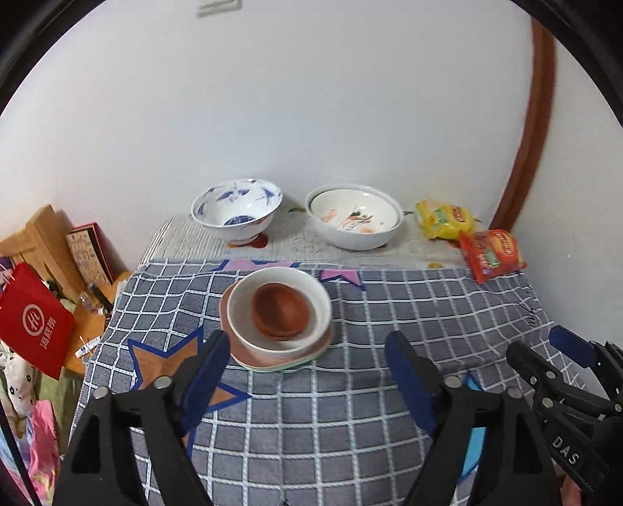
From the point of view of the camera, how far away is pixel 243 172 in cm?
49.2

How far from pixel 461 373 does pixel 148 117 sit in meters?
0.759

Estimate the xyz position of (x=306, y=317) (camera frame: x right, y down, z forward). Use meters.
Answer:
(-0.002, 0.058, 0.294)

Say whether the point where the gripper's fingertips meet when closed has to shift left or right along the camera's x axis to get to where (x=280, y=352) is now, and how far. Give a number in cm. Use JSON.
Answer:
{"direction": "left", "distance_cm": 2.9}

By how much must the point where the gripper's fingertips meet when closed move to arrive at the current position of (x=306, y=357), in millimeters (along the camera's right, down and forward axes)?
(-2, 68, 141)

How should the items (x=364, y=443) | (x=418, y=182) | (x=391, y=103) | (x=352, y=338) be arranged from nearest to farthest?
(x=364, y=443) < (x=352, y=338) < (x=391, y=103) < (x=418, y=182)

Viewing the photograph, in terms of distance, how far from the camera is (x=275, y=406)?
0.833 feet

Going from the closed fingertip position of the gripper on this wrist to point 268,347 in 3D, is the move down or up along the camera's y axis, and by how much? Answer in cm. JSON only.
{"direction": "down", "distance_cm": 5.3}

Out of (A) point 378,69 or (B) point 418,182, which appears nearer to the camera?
(A) point 378,69

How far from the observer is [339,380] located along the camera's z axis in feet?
0.912

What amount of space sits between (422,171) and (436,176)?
47 millimetres

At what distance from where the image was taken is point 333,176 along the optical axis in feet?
1.701

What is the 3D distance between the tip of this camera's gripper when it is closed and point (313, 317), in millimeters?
166

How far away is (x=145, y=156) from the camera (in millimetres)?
420

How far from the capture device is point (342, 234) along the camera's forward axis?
1.299 ft

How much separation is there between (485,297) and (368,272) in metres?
0.244

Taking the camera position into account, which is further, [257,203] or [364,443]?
[257,203]

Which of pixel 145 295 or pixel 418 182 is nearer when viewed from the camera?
pixel 145 295

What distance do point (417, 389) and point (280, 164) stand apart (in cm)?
51.0

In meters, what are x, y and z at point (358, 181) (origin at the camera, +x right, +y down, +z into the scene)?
(0.119, -0.209, 0.530)

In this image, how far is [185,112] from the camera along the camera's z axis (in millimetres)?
370

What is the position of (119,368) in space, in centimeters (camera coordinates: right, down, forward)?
(-27.2, 14.2, 24.4)

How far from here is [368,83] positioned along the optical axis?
14.27 inches

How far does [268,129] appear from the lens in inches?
16.86

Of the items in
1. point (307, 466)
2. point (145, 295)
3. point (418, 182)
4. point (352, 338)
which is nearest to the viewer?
point (307, 466)

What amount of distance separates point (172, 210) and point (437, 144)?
2.233ft

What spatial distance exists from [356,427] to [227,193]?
501mm
